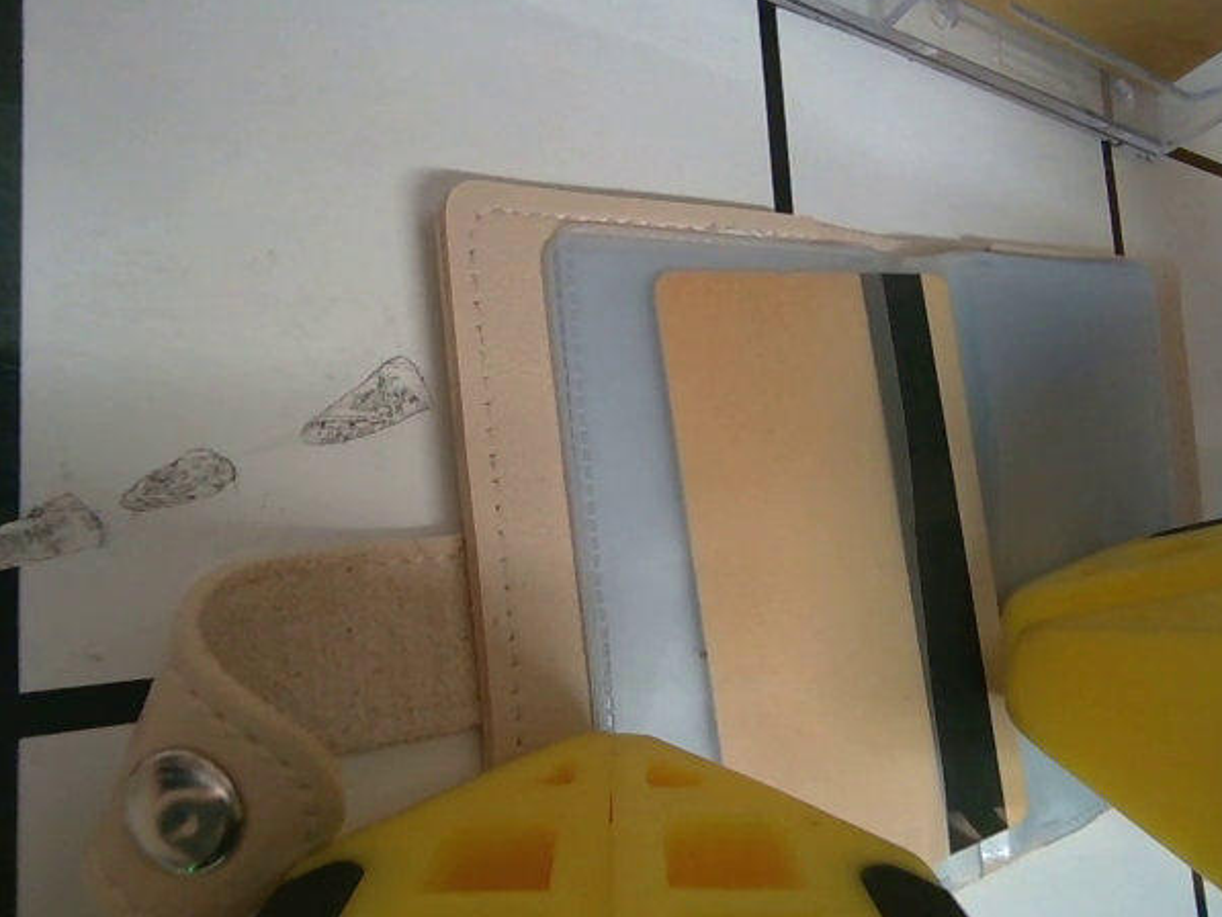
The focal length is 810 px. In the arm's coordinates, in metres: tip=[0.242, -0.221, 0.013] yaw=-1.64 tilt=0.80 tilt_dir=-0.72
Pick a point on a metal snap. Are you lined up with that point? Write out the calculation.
Metal snap: pixel (183, 803)
Spot straight below the gripper: (587, 766)
Offset right in the image ≈ -0.045 m
Offset up in the image ≈ 0.005 m (measured parallel to the ground, though from here the point appears below the landing spot)
Image right, in the arm's axes = (cos(yaw), sin(yaw)) = (cos(-1.64), sin(-1.64)) = (-0.069, -0.998)
Image up, in the arm's axes = (-sin(yaw), cos(yaw)) = (0.998, -0.069)
Move = offset right · image right + offset up · image up = -0.045 · (-0.069, -0.998) + 0.005 · (0.998, -0.069) = (0.008, 0.045) m
Goal = tip + move = (0.242, -0.221) + (0.008, 0.045) = (0.250, -0.176) m
Length of the move = √(0.008² + 0.045²) = 0.046 m
Lined up (within 0.02 m)? 0.046 ≥ 0.02, so no
